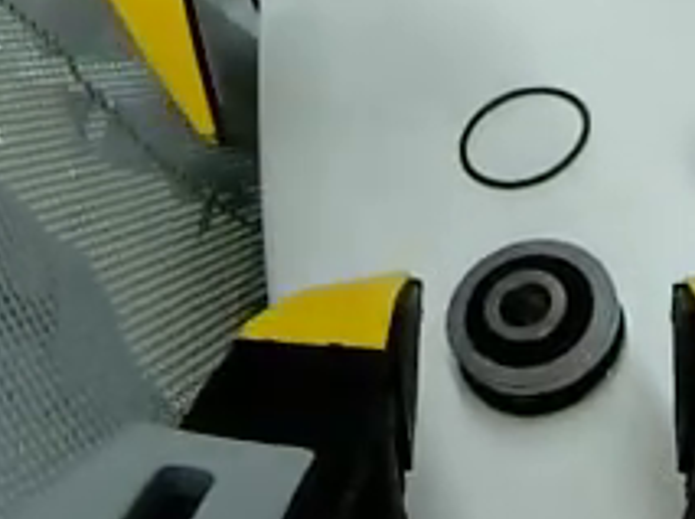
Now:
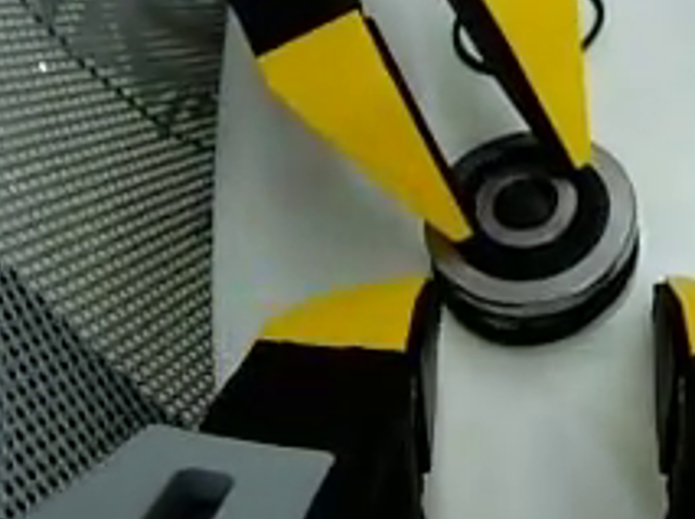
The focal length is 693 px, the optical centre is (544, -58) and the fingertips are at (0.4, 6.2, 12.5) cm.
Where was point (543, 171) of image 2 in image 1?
[538, 276]
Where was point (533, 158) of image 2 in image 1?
[531, 265]
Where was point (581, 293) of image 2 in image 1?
[576, 374]
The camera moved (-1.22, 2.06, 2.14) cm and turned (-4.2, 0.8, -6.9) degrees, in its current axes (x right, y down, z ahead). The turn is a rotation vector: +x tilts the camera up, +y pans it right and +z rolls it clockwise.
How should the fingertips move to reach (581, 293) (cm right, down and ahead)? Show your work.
Same point in image 1: (576, 374)
Lens distortion: too large to triangulate
Depth by eye ~ 11.3 cm
Right of the camera ~ 0.7 cm
Down from the camera ~ 6.3 cm
From the fingertips = (right, down, depth) - fingertips = (0.7, 6.3, 11.3) - (0.4, 6.2, 12.5) = (0.3, 0.1, -1.2) cm
Between the fingers? yes
